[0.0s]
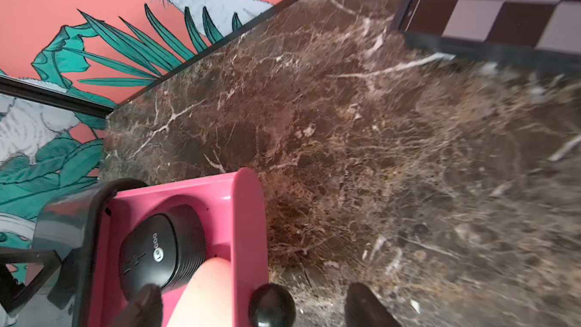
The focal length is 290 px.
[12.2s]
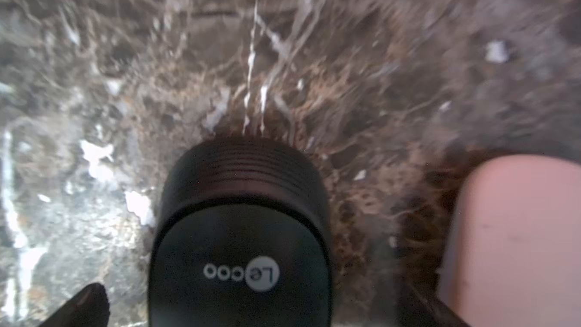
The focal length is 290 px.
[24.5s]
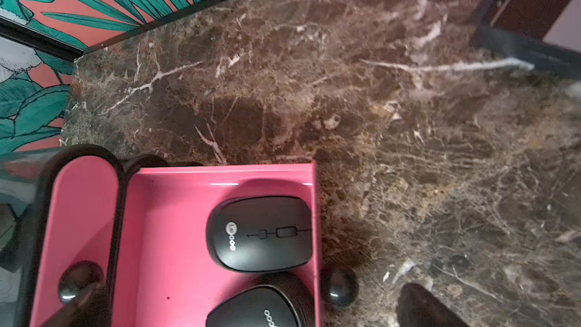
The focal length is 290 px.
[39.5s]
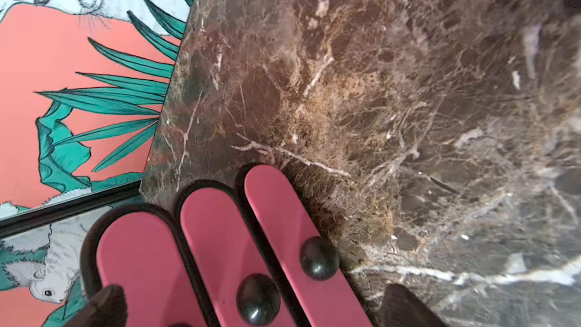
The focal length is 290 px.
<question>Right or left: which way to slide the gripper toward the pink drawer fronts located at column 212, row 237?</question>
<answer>Left</answer>
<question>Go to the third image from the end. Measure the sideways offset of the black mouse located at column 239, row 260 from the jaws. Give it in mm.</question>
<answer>Left by 3 mm</answer>
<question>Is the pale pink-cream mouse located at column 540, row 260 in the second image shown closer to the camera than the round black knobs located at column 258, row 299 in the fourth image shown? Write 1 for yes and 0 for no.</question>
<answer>1</answer>
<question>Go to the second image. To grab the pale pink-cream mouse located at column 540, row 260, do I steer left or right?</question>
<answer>Right</answer>
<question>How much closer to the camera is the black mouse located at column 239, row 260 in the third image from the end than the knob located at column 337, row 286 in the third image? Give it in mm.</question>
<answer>136 mm</answer>
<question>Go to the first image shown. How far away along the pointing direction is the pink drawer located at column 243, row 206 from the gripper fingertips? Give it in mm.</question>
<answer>97 mm</answer>
